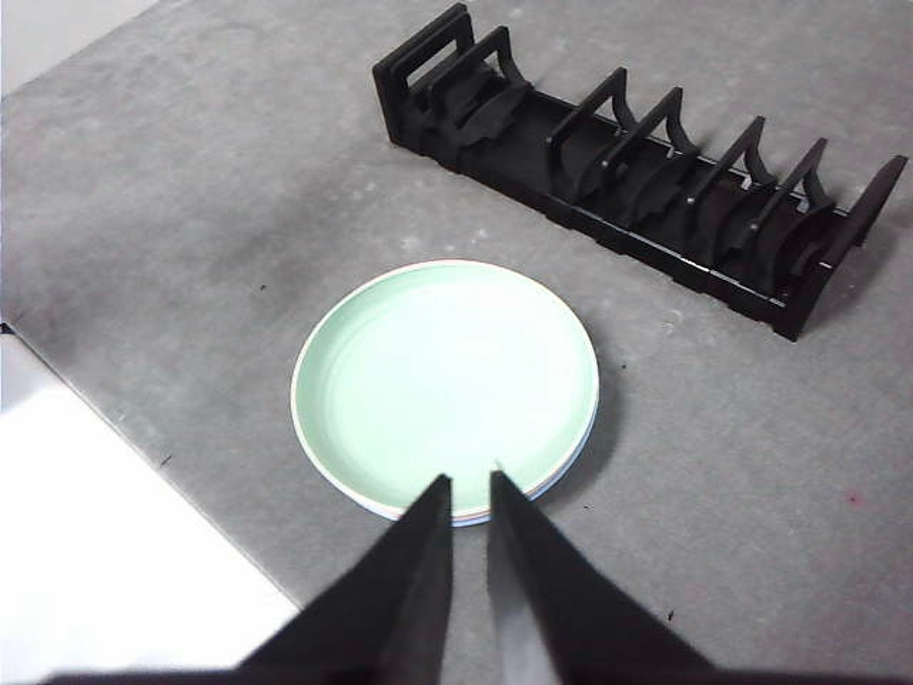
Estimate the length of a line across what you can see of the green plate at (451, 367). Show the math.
True span ≈ 20.1 cm
Edge pixels: (294, 375), (594, 406)
Span in the image = √((594 − 294)² + (406 − 375)²) = 302 px
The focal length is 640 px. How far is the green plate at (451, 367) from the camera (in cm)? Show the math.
Distance = focal length × true span / span in the image = 640 × 20.1 / 302 = 42.6 cm
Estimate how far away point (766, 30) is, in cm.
65.0
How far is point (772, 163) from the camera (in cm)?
54.7
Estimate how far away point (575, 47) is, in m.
0.673
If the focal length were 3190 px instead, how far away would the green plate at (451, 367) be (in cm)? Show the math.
Distance = focal length × true span / span in the image = 3190 × 20.1 / 302 = 212.3 cm
